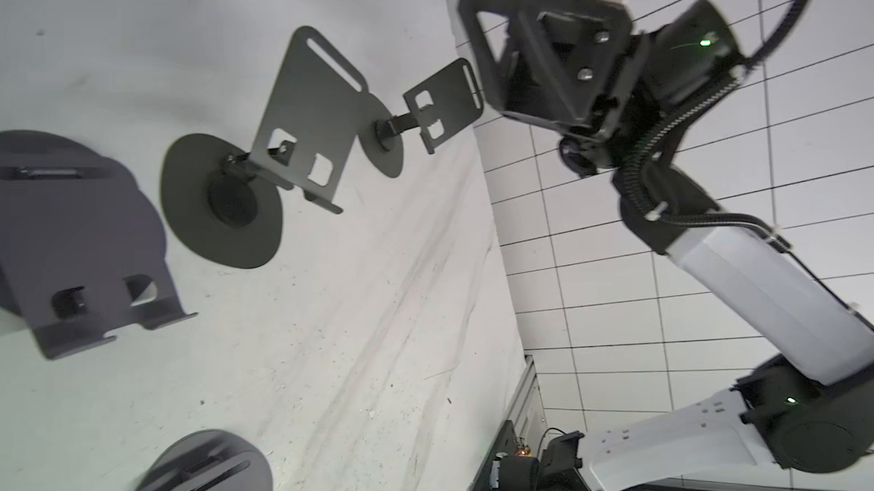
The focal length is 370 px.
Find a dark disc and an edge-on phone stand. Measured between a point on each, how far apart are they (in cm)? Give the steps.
Dark disc: pixel (221, 209), depth ~ 24.7 cm
Edge-on phone stand: pixel (36, 221), depth ~ 16.0 cm
Gap across the image ~ 3.8 cm
Depth gap = 24.7 - 16.0 = 8.7 cm
Total distance = sqrt(gap across the image**2 + depth gap**2) = sqrt(3.8**2 + 8.7**2) = 9.5 cm
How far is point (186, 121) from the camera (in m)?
0.239
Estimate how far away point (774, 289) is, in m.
0.318
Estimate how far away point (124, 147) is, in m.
0.208
